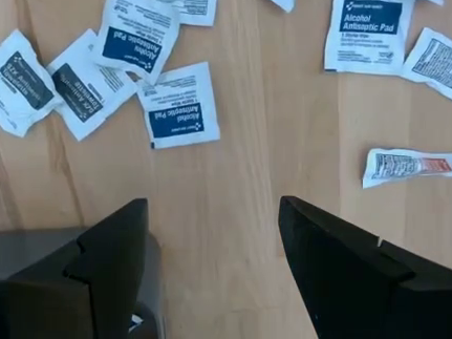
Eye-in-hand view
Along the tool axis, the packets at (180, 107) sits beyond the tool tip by 0.12 m.
